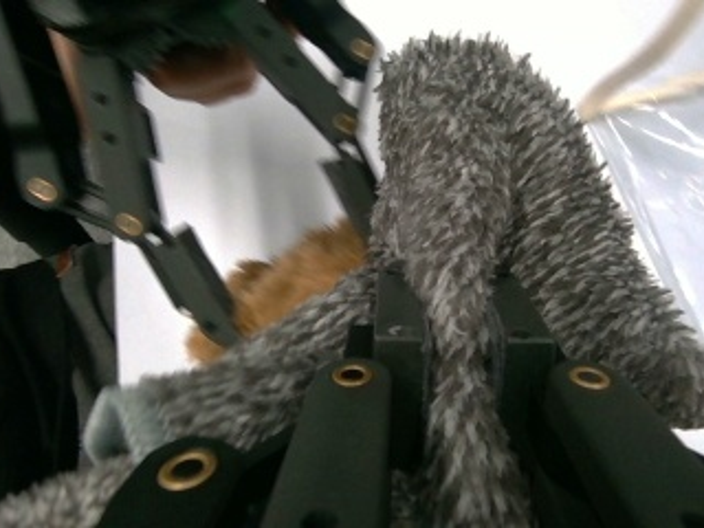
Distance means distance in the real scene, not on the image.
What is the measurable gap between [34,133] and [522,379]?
0.132 meters

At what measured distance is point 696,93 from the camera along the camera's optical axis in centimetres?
25.7

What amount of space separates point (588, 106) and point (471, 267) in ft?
0.731

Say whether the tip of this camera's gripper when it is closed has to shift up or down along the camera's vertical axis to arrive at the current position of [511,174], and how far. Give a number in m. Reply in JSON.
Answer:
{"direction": "up", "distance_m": 0.025}

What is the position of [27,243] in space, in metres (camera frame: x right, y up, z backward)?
(-0.329, 0.021, -0.517)

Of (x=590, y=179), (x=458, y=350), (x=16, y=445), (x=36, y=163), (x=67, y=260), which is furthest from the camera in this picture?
(x=67, y=260)

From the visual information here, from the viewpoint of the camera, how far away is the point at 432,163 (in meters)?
0.093

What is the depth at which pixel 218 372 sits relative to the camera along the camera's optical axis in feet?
0.290

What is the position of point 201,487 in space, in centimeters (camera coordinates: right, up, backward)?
(-1.7, -2.5, -5.5)

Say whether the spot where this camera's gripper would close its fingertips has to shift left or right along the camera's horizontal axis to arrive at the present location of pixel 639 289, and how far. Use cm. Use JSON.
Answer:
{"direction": "right", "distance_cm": 3.4}

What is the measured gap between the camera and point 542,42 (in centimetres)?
28.8

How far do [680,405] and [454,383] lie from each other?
0.044 m

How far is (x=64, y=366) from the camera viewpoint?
34.4cm

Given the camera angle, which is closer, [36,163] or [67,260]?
[36,163]

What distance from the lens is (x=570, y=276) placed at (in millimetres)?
86

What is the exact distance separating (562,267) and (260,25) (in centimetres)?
10.4

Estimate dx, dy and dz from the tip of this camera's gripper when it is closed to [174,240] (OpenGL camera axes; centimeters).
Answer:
(-7.0, 1.3, -3.1)

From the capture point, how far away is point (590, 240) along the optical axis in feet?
0.286

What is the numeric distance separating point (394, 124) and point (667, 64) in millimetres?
258

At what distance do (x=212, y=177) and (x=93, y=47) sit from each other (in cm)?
15.4

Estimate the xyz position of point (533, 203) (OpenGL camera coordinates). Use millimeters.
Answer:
(37, 12, -94)

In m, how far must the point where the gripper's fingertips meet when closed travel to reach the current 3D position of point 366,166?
0.056

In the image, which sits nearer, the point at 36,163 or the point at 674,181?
the point at 36,163

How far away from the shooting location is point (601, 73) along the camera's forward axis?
0.273m

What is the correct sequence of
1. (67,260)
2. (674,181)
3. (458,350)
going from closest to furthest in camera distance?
(458,350)
(674,181)
(67,260)

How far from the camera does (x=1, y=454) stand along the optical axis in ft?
0.961

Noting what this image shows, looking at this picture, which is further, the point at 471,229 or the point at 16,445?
the point at 16,445
